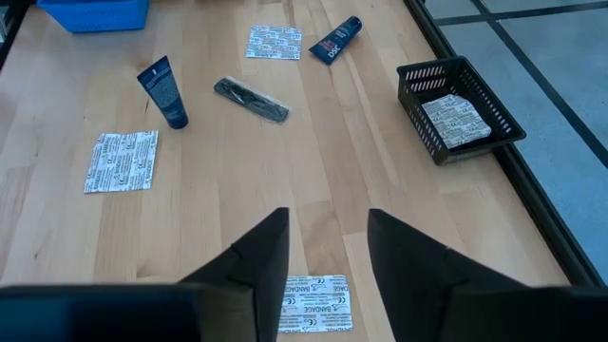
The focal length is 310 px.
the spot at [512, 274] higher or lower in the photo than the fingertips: lower
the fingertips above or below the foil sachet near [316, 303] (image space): above
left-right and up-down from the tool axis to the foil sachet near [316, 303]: right 0.005 m; down 0.194 m
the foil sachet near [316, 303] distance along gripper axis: 0.162 m
